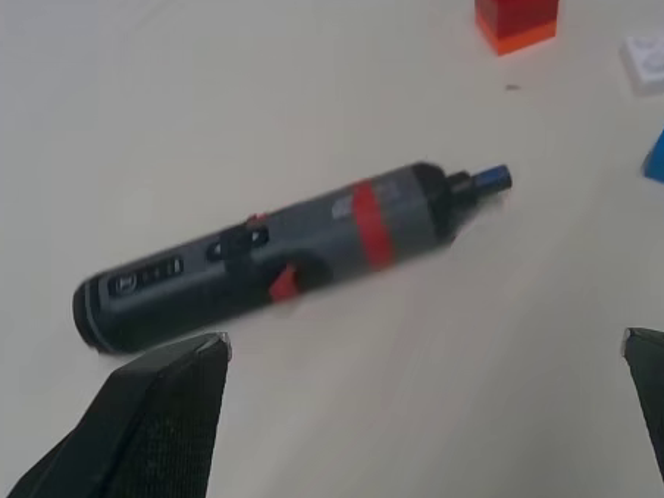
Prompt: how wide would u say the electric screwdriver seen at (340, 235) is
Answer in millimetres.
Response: 33mm

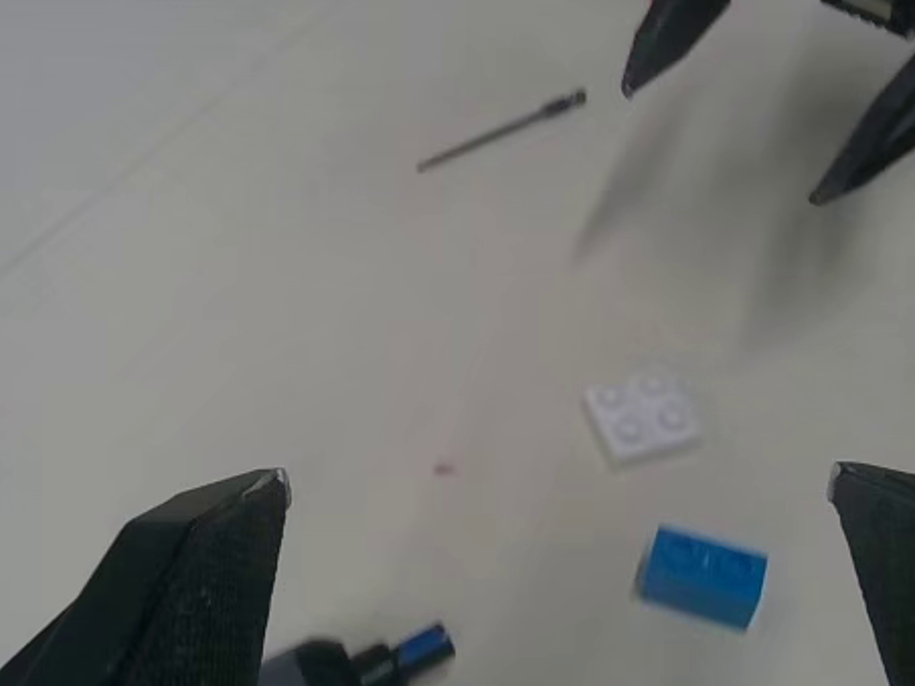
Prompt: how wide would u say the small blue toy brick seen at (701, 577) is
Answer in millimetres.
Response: 21mm

